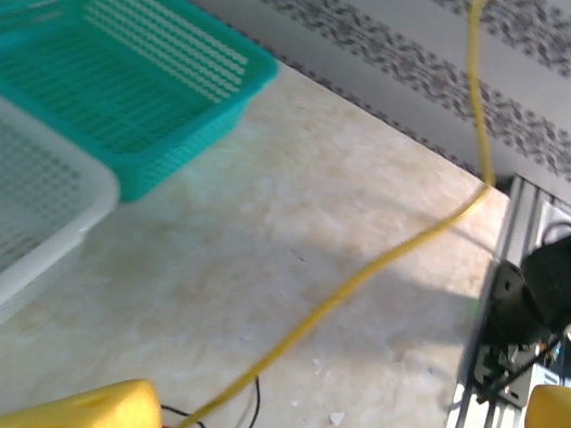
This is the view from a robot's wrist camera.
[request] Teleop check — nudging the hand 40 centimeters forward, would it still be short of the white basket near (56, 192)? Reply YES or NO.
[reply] NO
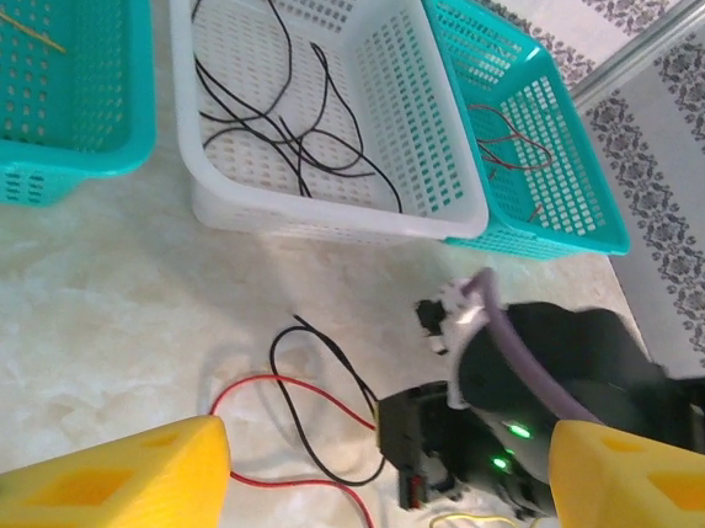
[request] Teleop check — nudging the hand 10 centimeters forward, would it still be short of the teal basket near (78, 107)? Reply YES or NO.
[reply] YES
